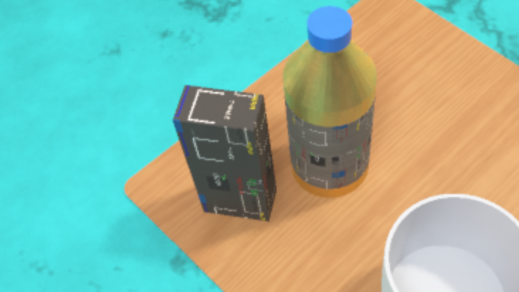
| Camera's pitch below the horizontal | 55° |
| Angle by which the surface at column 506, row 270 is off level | 85° |
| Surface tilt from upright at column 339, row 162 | 0° |
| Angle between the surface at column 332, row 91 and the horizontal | 58° |
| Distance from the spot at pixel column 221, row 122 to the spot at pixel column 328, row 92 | 8 centimetres |
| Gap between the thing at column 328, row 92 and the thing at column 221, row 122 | 2 centimetres |
